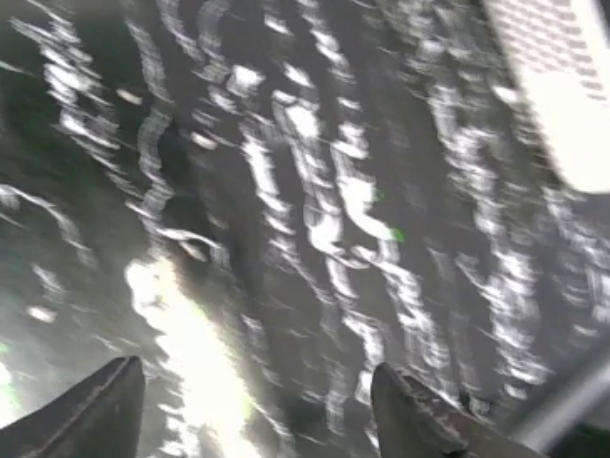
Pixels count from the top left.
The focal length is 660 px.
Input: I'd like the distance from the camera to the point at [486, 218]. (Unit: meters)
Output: 0.547 m.
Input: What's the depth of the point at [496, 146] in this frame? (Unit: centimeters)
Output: 57.3 cm.
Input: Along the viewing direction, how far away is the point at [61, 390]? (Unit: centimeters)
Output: 30.0 cm.
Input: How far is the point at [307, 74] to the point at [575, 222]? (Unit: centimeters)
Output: 33.6 cm.
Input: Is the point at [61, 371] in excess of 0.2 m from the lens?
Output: Yes.
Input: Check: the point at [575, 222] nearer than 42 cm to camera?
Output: No.
